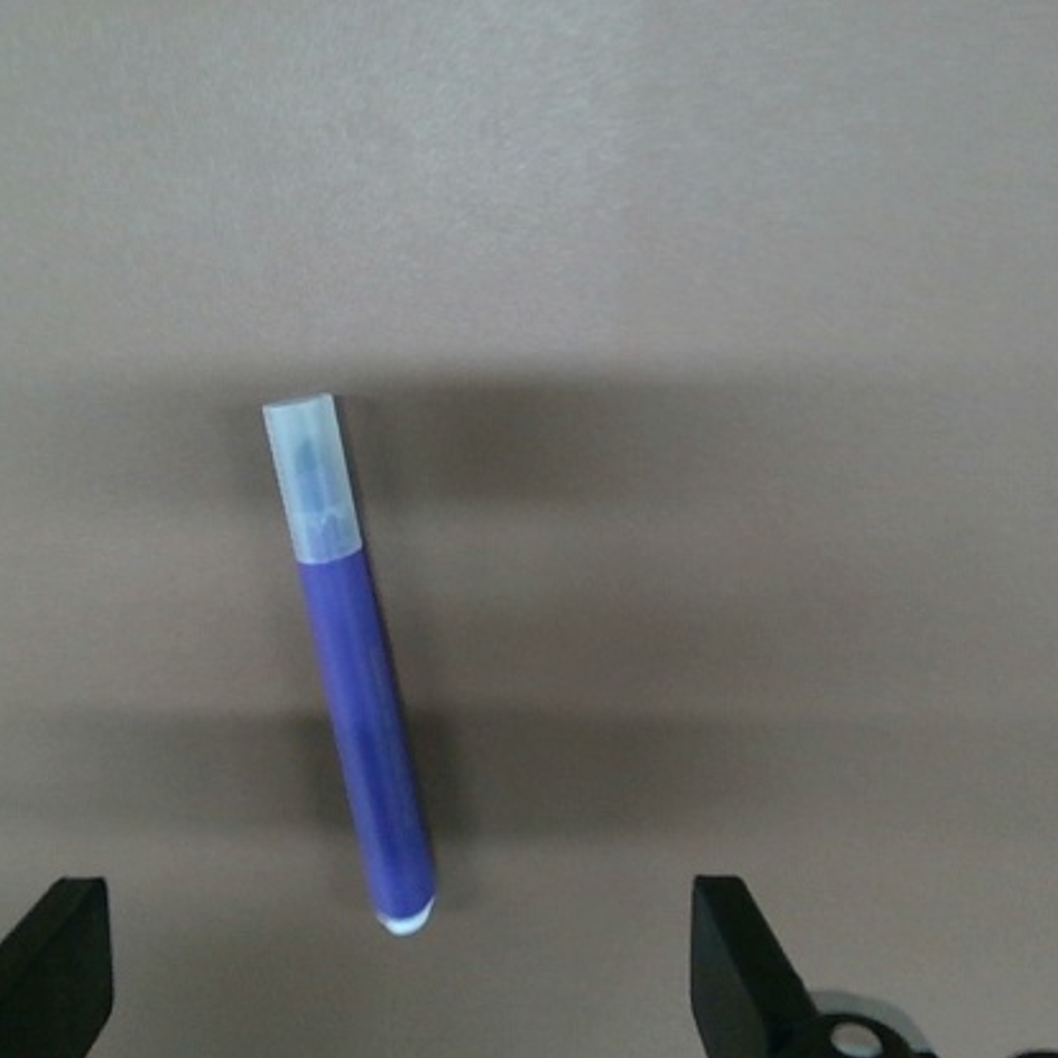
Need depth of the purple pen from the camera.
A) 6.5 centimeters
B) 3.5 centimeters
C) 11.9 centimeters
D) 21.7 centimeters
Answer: D) 21.7 centimeters
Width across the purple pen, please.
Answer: 1.6 centimeters
